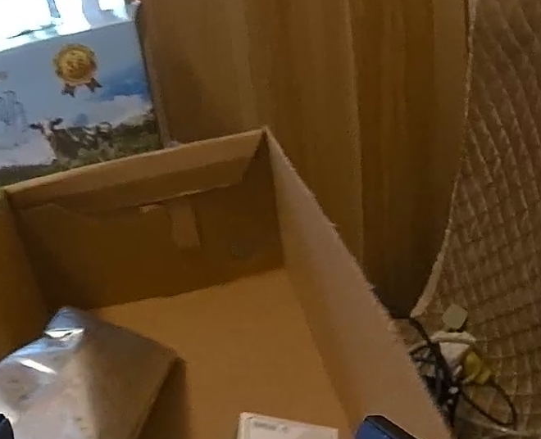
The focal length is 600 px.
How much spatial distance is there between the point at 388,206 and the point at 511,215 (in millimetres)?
258

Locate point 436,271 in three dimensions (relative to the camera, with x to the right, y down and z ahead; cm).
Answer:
(26.8, 7.9, 96.0)

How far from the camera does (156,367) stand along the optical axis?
383mm

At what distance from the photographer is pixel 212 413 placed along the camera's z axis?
1.291ft

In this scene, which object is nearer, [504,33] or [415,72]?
[504,33]

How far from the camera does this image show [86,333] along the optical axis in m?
0.340

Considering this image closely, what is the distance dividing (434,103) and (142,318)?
2.079 ft

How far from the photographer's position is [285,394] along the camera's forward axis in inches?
15.84

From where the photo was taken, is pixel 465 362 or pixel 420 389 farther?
pixel 465 362

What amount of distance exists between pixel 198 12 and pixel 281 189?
1.347 feet

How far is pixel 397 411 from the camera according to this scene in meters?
0.248

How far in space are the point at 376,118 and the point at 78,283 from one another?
57.1 cm

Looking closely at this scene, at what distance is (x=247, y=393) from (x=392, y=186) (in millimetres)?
633

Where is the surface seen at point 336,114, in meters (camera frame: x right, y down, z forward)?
(0.098, -0.155, 0.891)

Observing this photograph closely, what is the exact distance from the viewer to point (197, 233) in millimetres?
489

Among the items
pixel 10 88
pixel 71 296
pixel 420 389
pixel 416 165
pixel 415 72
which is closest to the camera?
pixel 420 389

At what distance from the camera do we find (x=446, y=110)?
0.947m

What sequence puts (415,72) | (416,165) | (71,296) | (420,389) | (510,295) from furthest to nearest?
(416,165)
(415,72)
(510,295)
(71,296)
(420,389)

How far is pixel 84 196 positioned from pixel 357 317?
0.823ft

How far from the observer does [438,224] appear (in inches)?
41.10

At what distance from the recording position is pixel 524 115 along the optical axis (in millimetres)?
720

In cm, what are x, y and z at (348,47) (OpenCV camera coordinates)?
(11.5, -24.5, 84.9)

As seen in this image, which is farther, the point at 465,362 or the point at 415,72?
the point at 415,72
